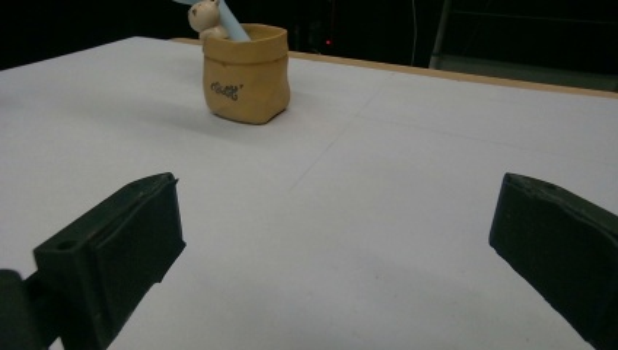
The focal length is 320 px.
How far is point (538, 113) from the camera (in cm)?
31.5
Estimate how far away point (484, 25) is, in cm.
142.2
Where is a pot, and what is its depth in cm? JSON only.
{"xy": [245, 72], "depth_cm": 27.5}
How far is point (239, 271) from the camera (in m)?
0.168
